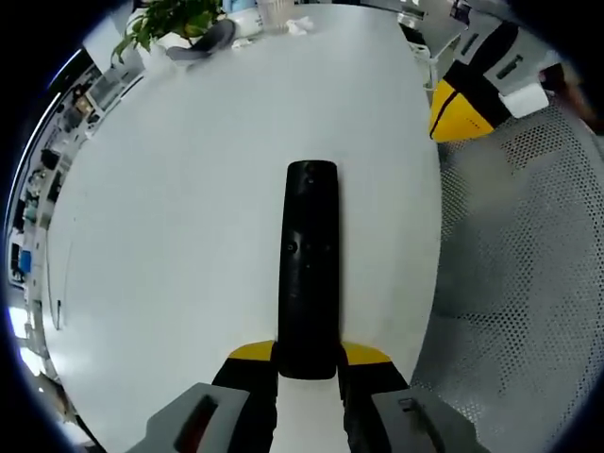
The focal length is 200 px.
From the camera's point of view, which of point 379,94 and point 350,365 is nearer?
point 350,365

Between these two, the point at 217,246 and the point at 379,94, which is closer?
the point at 217,246

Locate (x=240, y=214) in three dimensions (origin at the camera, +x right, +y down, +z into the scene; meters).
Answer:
(-0.056, -0.022, 0.146)

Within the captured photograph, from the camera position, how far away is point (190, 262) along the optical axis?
5.46 inches

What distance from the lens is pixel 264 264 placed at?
13.5 centimetres

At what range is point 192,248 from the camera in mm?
141

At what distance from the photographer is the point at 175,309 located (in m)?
0.13

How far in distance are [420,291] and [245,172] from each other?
0.17 m

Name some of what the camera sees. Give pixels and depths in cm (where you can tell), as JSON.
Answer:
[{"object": "white table", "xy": [170, 216], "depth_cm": 15.0}, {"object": "potted plant", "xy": [170, 19]}, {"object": "remote control", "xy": [310, 269], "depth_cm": 11.2}]

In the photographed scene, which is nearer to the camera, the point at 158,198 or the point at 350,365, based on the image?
the point at 350,365

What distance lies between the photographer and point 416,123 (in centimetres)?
16.3

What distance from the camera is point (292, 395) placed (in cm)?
11.1

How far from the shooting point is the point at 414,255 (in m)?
0.13

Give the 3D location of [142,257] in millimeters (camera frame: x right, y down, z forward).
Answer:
(-166, 13, 142)

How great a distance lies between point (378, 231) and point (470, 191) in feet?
0.34

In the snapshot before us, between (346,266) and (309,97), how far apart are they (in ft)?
0.60

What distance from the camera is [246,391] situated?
0.06m

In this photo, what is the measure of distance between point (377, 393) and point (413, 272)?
3.72 inches
